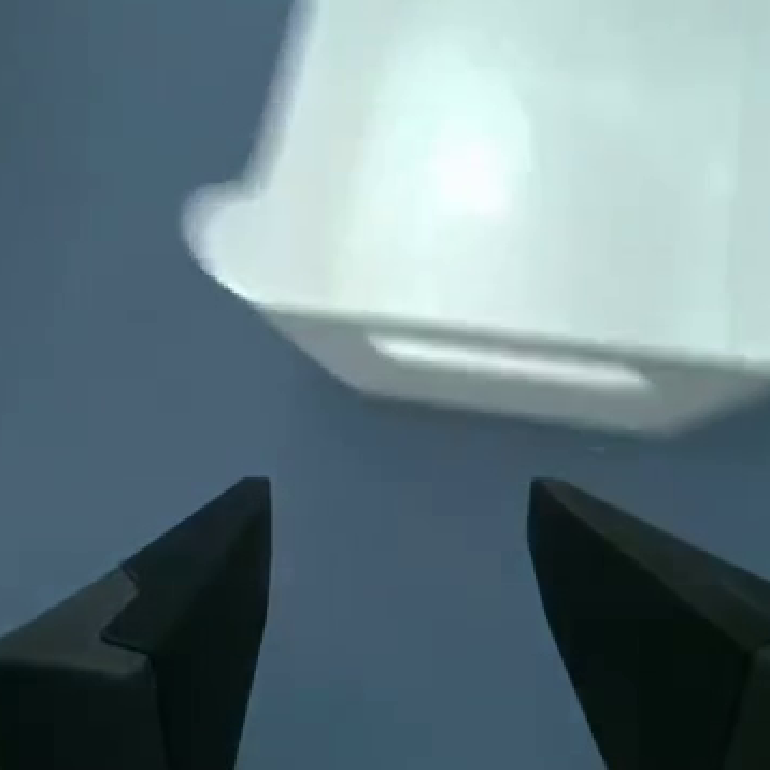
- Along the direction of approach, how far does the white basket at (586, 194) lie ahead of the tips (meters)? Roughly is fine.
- 0.14m more.
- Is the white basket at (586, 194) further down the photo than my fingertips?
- No.
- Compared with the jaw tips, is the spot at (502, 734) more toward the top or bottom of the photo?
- The spot at (502, 734) is nearer the bottom of the photo than the jaw tips.
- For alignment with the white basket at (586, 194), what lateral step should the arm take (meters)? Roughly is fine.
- Just about 0.07m to the right.
